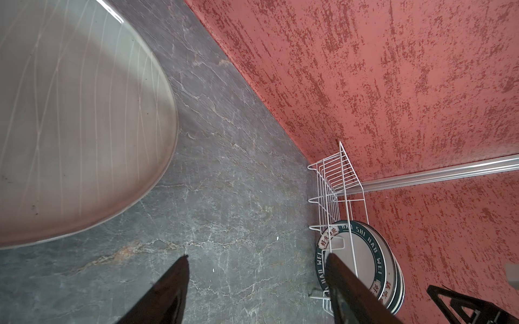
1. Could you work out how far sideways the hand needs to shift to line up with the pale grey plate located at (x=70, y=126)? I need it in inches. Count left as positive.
+6.1
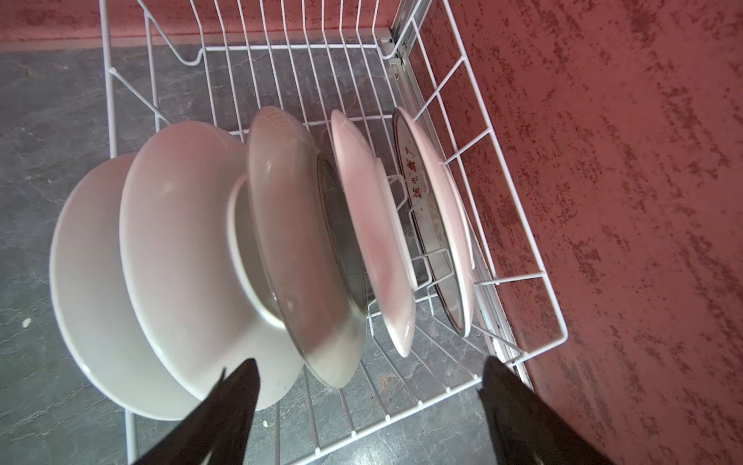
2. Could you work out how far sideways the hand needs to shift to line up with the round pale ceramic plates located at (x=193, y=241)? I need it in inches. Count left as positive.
+3.5
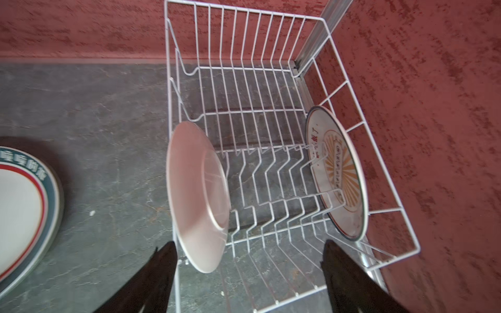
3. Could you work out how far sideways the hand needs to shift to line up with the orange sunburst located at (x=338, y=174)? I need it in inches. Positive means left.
-6.0
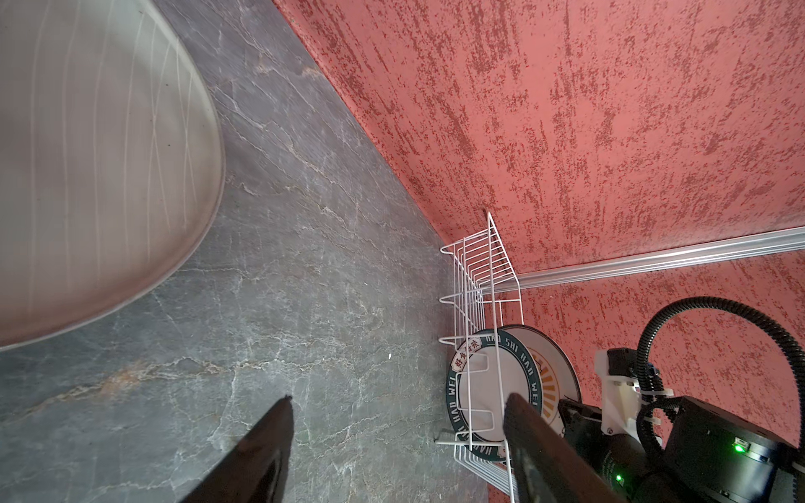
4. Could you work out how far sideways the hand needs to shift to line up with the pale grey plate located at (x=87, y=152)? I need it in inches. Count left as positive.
+6.6
